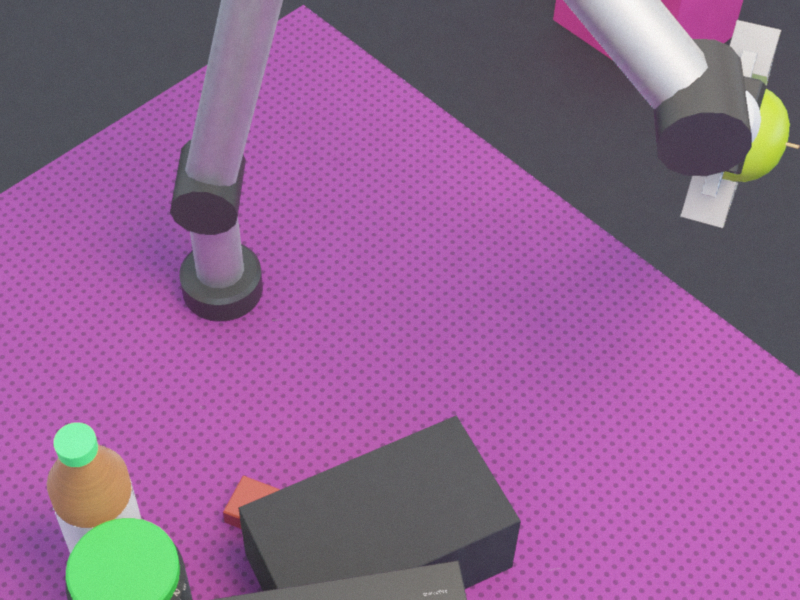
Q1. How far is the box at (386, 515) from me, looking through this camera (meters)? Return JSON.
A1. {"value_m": 1.13}

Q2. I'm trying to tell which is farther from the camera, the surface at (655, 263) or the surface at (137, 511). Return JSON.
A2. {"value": "surface at (655, 263)"}

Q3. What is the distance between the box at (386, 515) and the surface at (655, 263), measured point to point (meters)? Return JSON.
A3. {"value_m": 1.42}

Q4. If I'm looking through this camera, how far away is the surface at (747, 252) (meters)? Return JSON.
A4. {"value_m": 2.47}

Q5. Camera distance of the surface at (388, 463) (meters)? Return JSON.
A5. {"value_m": 1.15}

